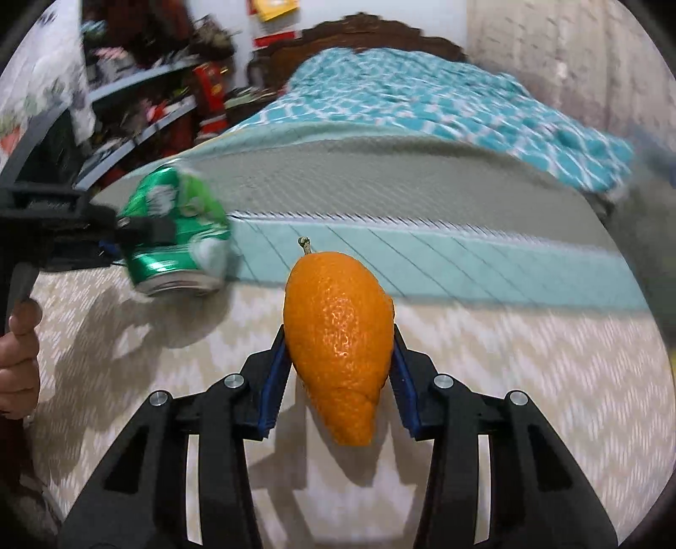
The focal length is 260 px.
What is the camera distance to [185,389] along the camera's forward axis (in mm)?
131

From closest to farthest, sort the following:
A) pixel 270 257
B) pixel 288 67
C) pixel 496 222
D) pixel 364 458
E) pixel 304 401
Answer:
pixel 364 458 < pixel 304 401 < pixel 270 257 < pixel 496 222 < pixel 288 67

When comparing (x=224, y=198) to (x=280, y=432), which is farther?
(x=224, y=198)

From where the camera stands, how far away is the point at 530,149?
1.302 ft

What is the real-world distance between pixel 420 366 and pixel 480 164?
360mm

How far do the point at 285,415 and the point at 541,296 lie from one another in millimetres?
203

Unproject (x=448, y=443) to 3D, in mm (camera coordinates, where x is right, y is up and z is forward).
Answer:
(26, -41, 47)

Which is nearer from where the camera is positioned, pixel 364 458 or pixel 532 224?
pixel 364 458

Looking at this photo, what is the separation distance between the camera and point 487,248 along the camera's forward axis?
0.20 metres

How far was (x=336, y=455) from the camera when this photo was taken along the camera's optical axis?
0.11 m

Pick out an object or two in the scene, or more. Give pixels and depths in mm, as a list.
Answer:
- orange peel (338, 334): 88 mm

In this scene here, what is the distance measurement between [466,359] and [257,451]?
129 mm

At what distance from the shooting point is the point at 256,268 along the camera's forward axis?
201 millimetres

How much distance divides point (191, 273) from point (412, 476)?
0.17m

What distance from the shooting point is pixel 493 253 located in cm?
19.8

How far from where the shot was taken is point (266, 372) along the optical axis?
7.9 centimetres

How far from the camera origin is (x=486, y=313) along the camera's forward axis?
0.16m

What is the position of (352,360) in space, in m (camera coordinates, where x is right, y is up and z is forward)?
(0.005, -0.029, 0.083)
